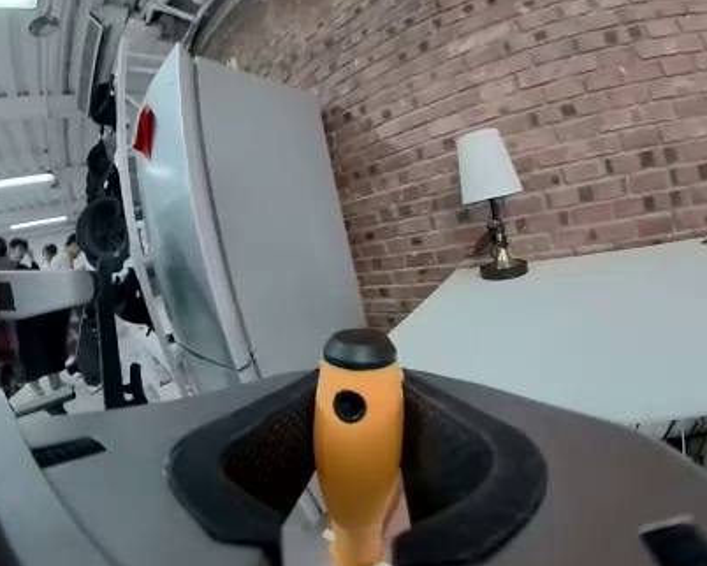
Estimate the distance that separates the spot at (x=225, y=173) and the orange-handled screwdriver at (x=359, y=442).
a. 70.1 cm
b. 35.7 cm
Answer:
a
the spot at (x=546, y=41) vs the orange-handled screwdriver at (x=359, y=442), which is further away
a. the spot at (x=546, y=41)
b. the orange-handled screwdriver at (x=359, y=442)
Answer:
a
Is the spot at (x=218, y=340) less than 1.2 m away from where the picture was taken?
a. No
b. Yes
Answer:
b
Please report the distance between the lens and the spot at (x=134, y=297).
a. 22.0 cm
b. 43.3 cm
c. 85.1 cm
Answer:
c
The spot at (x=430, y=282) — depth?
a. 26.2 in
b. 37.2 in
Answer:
b
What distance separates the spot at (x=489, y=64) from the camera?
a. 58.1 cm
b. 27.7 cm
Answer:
a
